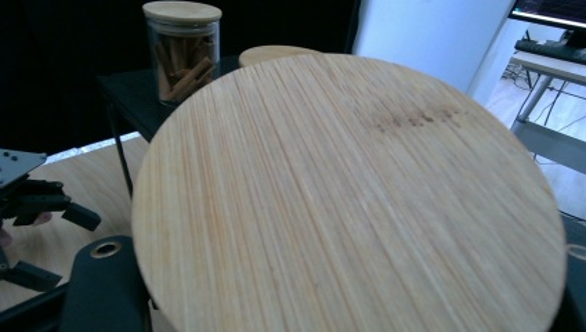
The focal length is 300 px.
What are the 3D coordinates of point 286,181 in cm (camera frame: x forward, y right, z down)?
(7.0, -0.1, 0.4)

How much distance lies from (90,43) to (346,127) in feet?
4.405

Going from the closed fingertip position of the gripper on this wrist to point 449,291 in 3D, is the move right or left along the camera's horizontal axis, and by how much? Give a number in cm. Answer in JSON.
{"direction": "right", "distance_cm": 2.0}

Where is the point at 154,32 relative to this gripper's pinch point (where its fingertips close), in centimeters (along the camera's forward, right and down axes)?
(14.7, -12.9, -12.5)

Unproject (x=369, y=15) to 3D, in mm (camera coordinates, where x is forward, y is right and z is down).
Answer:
(1666, 436, -841)

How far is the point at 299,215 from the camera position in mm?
64

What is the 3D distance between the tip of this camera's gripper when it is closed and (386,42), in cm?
178.7

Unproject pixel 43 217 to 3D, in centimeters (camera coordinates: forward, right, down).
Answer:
(34.9, -29.1, 6.0)

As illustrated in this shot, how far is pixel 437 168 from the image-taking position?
7.2 centimetres

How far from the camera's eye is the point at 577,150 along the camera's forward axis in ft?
4.722

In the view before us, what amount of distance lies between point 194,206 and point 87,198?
510 millimetres

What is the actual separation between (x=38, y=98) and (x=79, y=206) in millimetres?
1001

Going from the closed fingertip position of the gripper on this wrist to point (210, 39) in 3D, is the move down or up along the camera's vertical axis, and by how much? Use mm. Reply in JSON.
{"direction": "up", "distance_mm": 124}

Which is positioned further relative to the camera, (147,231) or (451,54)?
(451,54)

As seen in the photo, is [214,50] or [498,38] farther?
[498,38]

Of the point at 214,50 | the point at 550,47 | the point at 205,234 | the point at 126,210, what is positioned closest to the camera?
the point at 205,234

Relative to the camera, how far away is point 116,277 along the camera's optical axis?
6.6 cm

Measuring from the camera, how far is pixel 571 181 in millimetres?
1835

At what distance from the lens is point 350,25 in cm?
154.0

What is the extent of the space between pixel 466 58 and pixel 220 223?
1.752 meters

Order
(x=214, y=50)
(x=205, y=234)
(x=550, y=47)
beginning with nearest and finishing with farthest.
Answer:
1. (x=205, y=234)
2. (x=214, y=50)
3. (x=550, y=47)

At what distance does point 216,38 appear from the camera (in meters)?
0.280

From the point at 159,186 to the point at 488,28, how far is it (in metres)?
1.727

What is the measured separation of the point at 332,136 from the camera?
0.079 metres

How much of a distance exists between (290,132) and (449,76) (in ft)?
5.800

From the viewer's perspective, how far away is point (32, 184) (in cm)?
34.7

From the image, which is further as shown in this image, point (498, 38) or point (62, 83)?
point (498, 38)
